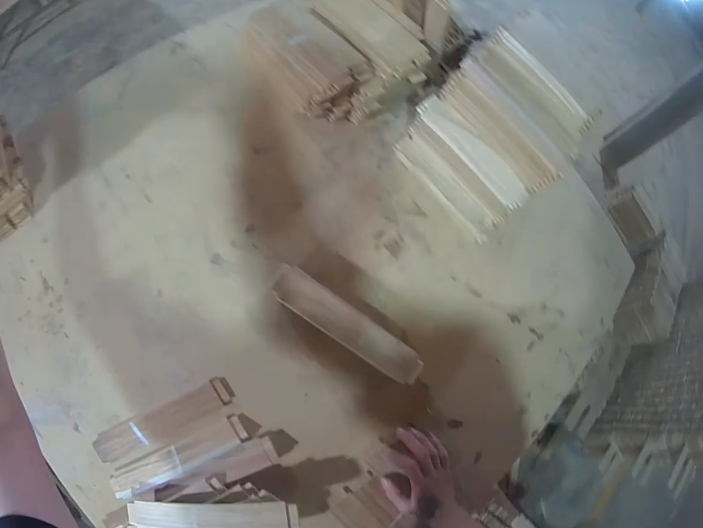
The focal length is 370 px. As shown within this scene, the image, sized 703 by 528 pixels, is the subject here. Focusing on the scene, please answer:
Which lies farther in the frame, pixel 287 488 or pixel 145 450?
pixel 287 488

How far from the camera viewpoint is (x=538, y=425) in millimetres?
601

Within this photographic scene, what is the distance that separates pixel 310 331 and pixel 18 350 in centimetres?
51.1

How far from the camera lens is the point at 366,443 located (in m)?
0.520

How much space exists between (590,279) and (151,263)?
887 mm

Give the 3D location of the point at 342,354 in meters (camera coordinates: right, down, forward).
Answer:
(-0.013, 0.138, 0.553)

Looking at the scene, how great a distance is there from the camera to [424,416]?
0.551m

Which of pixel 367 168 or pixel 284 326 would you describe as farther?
pixel 367 168

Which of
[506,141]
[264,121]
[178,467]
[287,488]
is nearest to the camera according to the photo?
[178,467]

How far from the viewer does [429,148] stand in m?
0.658

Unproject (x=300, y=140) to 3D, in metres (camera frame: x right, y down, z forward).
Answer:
(-0.089, -0.220, 0.626)

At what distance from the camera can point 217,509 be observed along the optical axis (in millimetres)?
379

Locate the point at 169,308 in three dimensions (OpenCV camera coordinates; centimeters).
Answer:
(-27.2, 7.1, 50.2)

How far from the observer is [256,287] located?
54.9 centimetres

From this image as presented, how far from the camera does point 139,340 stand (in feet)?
1.563

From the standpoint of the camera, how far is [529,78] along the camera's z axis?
0.541 metres

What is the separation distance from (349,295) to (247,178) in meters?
0.261

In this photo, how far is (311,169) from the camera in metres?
0.617

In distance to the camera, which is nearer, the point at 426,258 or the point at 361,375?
the point at 361,375

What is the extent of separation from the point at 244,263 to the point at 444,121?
410 millimetres

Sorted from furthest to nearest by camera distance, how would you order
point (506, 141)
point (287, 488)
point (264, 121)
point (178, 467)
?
point (264, 121)
point (506, 141)
point (287, 488)
point (178, 467)

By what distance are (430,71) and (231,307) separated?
0.607 meters

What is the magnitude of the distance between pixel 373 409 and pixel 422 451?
10.3 cm
